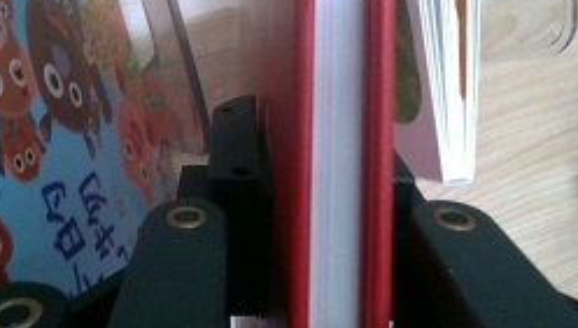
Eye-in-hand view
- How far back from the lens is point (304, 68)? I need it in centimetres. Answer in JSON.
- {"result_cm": 6.6}
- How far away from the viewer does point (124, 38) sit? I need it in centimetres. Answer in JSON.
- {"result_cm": 26.3}
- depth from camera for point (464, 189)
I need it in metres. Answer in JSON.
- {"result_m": 0.389}
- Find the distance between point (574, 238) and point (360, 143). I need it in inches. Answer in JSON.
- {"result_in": 17.2}
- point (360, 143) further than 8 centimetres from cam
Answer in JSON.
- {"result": false}
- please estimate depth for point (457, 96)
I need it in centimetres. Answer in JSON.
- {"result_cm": 21.1}
